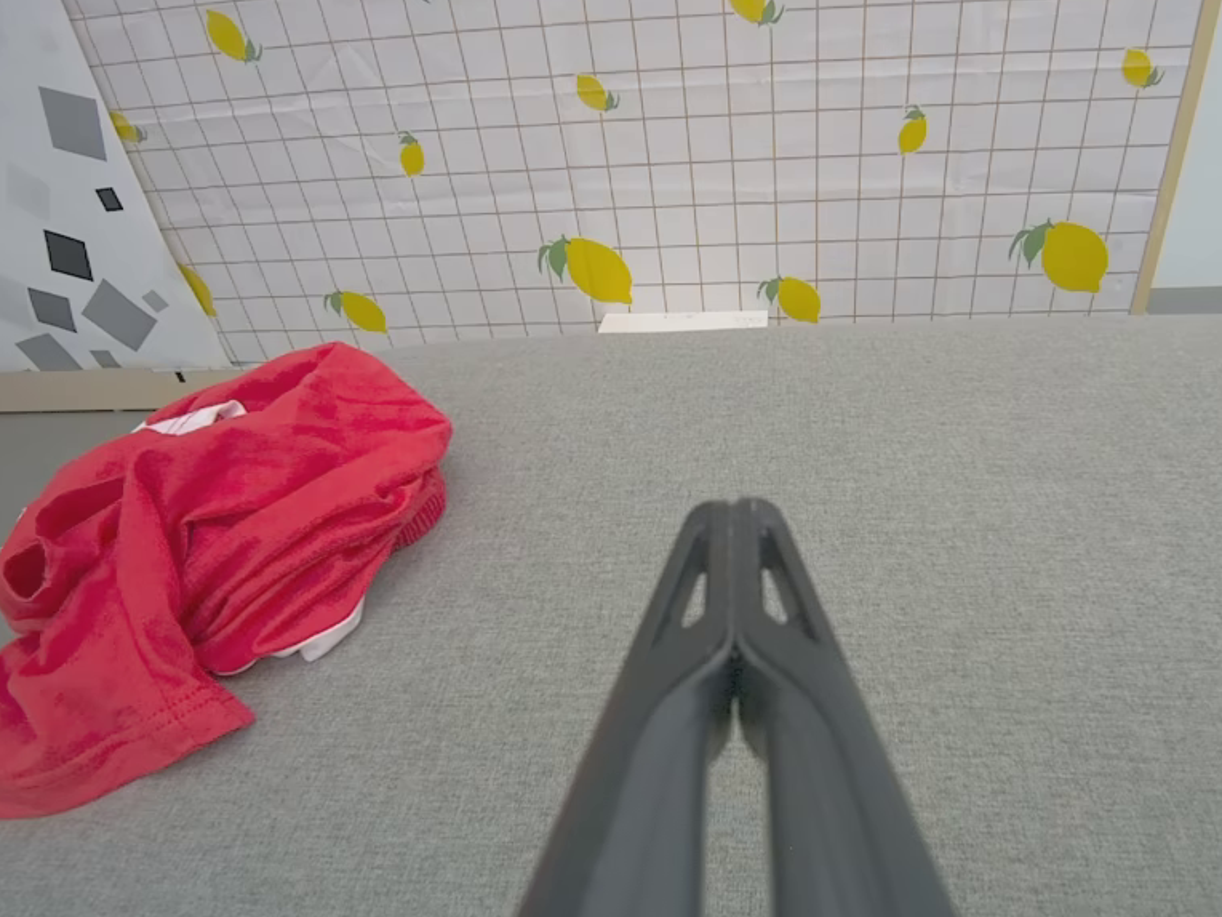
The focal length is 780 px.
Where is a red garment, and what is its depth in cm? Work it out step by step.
Pixel: (197, 548)
Endpoints: (46, 487), (239, 667)
Size in pixels = √((239 - 46)² + (667 - 487)²) = 264 px
True size ≈ 9.5 cm
Depth = focal length × true size / size in pixels = 780 × 9.5 / 264 = 28.1 cm
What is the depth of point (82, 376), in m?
1.165
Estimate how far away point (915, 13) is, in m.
0.793
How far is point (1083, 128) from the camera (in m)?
0.840
